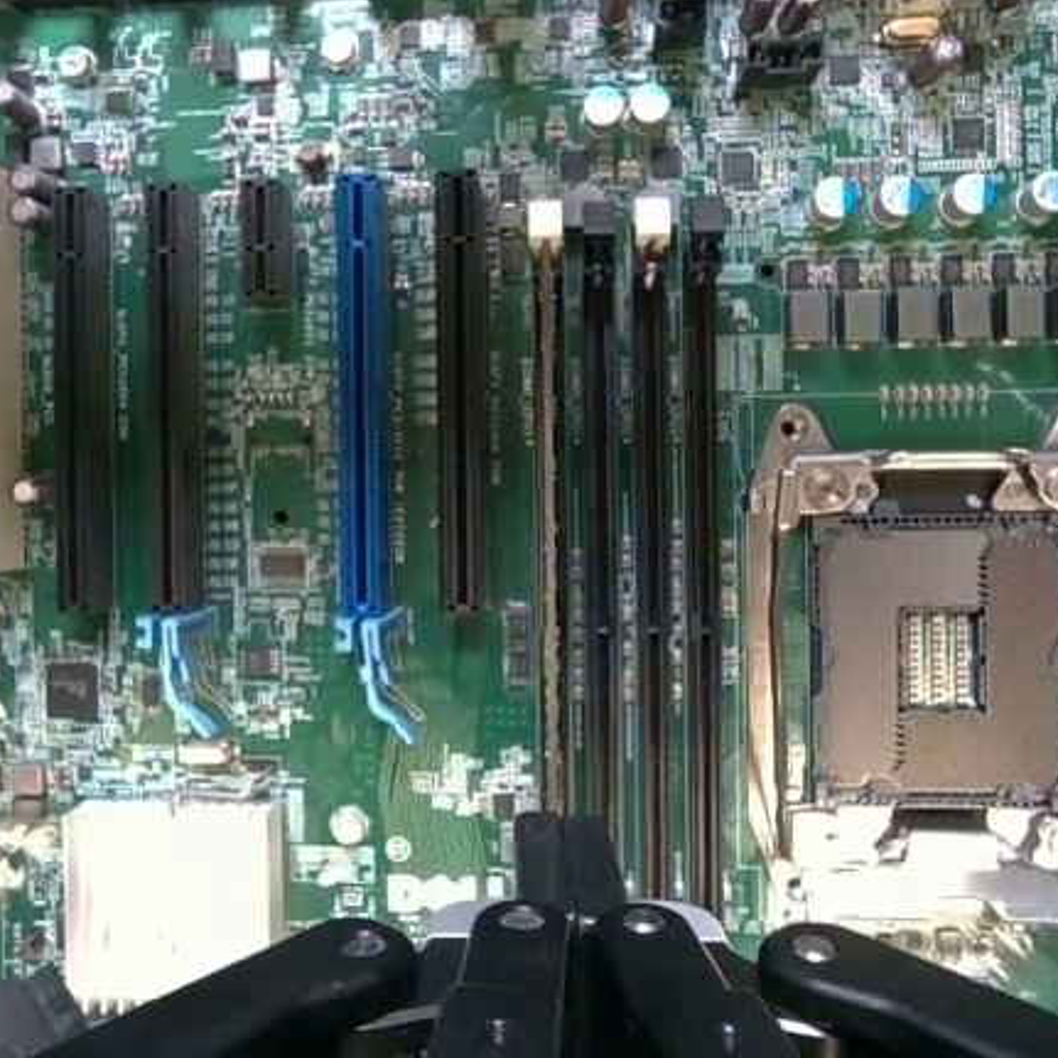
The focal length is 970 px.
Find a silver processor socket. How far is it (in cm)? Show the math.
Position in the image: (941, 654)
Edge pixels: (940, 452), (949, 950)
Span in the image = sqrt((949 - 940)^2 + (950 - 452)^2) = 498 px
Physical span ≈ 10.2 cm
Depth = focal length * physical span / span in the image = 970 * 10.2 / 498 = 19.9 cm
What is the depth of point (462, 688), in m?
0.204
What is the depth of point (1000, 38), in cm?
19.5
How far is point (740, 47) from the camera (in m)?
0.199
